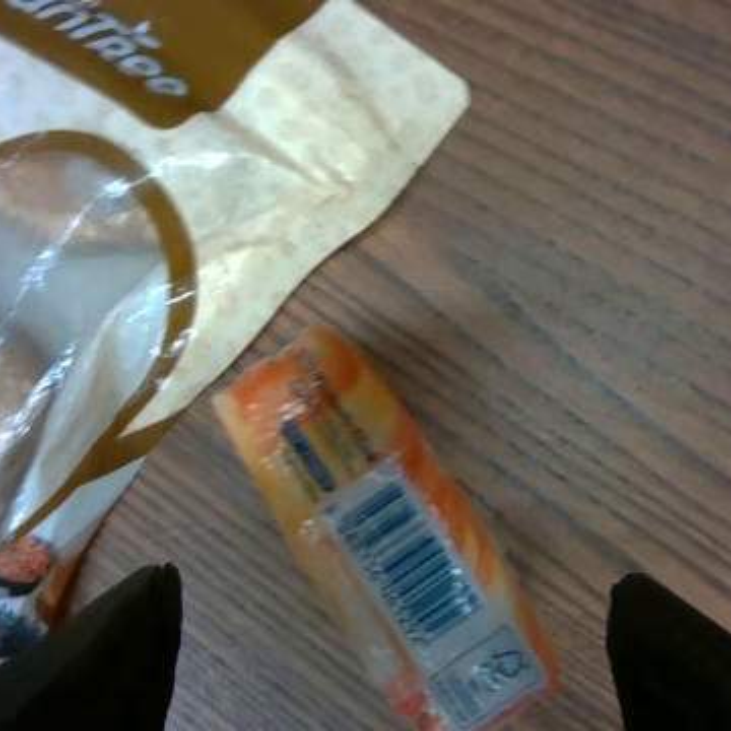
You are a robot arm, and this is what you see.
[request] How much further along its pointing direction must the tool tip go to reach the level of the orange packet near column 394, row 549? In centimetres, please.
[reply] Around 1.6 cm forward.
